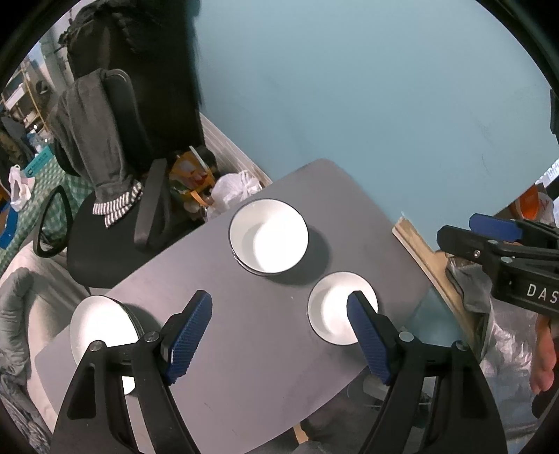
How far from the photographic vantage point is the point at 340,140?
39.3 centimetres

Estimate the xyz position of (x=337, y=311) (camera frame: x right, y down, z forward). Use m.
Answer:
(0.094, 0.122, 0.317)

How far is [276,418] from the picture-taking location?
24.0 centimetres

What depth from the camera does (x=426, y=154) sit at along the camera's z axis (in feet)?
0.843

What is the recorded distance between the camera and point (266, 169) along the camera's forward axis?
72.5 cm

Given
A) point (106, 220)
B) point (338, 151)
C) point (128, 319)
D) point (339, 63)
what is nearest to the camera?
point (128, 319)

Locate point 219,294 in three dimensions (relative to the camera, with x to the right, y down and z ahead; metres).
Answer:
(-0.092, 0.093, 0.318)

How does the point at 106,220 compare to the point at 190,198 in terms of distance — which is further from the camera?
the point at 190,198

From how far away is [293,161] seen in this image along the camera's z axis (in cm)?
57.3

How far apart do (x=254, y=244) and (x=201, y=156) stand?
903 millimetres

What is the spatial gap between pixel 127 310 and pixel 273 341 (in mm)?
230

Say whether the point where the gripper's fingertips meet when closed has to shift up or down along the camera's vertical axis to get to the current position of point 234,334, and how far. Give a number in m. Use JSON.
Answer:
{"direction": "down", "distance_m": 0.116}

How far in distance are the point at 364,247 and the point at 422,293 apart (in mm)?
159

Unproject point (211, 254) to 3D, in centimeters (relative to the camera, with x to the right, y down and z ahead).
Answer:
(-11.1, 3.2, 34.4)

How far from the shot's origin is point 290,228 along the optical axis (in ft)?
1.077

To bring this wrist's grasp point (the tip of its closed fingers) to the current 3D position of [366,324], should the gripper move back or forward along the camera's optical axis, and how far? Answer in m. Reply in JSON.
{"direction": "back", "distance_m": 0.045}

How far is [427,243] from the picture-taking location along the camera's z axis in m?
0.349

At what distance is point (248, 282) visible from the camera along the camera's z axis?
33.1cm

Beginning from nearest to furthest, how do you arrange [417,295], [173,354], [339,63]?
[173,354] < [339,63] < [417,295]

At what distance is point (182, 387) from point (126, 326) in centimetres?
12.6

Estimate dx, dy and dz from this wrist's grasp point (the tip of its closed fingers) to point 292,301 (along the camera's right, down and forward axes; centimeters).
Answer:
(2.1, 6.9, 19.4)

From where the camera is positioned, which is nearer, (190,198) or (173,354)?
(173,354)

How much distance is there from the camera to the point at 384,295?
1.110ft

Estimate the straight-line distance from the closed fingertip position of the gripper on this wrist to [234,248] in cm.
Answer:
17.5

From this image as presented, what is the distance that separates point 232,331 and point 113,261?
499mm

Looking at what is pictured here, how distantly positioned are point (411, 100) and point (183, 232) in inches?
41.31

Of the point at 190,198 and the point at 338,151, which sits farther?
the point at 190,198
